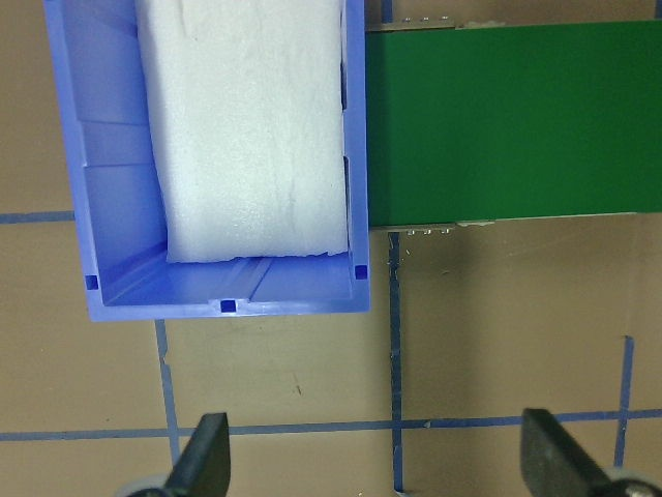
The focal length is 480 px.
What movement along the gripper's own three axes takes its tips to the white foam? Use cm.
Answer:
9.2 to the left / 17.7 up / 26.9 forward
